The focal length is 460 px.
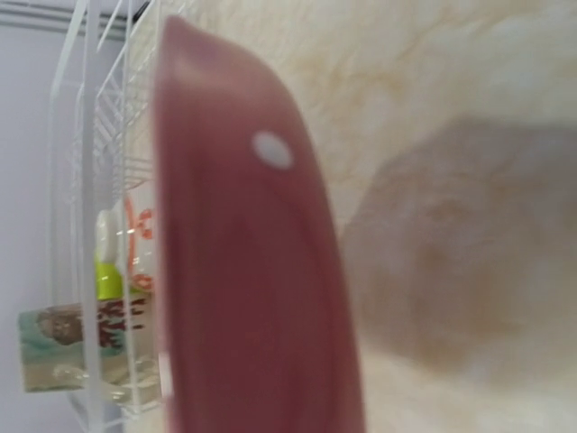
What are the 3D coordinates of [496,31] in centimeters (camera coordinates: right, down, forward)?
(8.8, -7.7, 17.2)

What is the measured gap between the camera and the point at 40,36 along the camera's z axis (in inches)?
26.80

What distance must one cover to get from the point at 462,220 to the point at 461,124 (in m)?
0.041

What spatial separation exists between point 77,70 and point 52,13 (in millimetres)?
103

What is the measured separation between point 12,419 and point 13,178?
38.7 centimetres

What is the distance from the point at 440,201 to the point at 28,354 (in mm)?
347

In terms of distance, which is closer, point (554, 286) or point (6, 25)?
point (554, 286)

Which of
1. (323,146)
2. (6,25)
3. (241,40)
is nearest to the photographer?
(323,146)

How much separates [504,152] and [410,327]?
93 millimetres

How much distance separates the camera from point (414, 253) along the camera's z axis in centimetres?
21.3

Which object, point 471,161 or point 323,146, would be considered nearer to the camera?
point 471,161

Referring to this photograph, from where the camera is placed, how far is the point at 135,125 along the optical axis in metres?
0.634

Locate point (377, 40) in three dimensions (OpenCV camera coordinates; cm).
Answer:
(4.9, -9.3, 23.2)

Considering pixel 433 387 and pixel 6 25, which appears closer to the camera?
pixel 433 387

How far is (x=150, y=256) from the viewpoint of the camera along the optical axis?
1.264ft

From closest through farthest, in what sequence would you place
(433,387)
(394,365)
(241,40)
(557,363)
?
(557,363)
(433,387)
(394,365)
(241,40)

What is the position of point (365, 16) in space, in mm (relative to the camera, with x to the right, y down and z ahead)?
(45, -110, 239)

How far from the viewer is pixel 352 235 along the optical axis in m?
0.250

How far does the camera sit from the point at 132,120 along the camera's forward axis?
648 millimetres

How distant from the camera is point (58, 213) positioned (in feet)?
2.291

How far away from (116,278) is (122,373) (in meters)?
0.125

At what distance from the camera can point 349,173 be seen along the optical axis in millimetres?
252

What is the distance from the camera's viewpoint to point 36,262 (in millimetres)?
676
